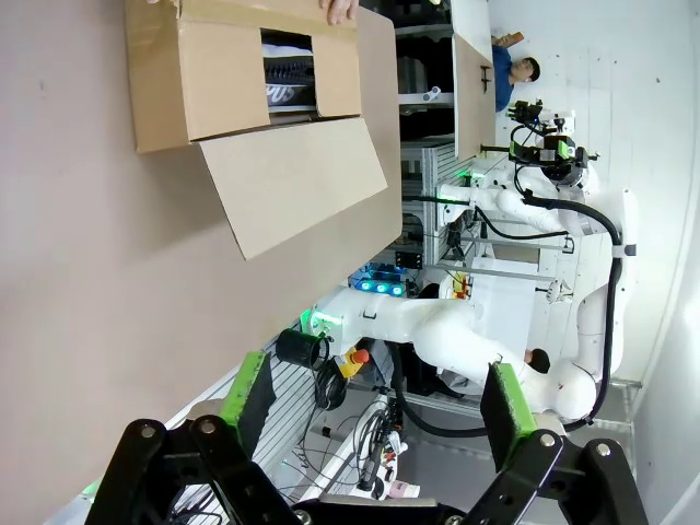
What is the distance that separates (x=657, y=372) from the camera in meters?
2.755

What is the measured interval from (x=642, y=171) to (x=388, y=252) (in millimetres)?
2276

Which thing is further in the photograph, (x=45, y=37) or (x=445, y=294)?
(x=445, y=294)

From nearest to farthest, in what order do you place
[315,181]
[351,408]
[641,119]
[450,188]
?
[315,181], [351,408], [450,188], [641,119]

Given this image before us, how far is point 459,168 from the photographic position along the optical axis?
2164mm

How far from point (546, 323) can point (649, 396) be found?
4.244 feet

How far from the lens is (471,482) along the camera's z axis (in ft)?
8.855

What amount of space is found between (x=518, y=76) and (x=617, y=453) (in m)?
3.162

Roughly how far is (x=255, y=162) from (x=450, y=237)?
1832 millimetres

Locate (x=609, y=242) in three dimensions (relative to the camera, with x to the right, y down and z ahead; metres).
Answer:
(2.206, -0.221, 2.875)

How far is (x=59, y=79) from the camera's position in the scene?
28.7cm

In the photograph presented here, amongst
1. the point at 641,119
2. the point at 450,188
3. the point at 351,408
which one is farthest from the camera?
the point at 641,119

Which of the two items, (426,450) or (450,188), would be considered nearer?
(450,188)

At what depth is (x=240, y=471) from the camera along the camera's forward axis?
77 mm

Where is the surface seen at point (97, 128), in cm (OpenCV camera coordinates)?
(-26.5, -14.7, 34.1)

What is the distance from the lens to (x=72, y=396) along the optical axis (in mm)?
346

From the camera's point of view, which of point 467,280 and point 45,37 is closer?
point 45,37

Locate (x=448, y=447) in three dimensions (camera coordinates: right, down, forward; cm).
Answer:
(80.9, 146.8, 295.7)

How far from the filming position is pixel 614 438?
2.823m

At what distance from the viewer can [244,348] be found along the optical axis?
60.1 centimetres

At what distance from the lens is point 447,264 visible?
6.793 feet

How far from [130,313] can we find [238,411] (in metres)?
0.384

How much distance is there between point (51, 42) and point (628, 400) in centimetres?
438.6
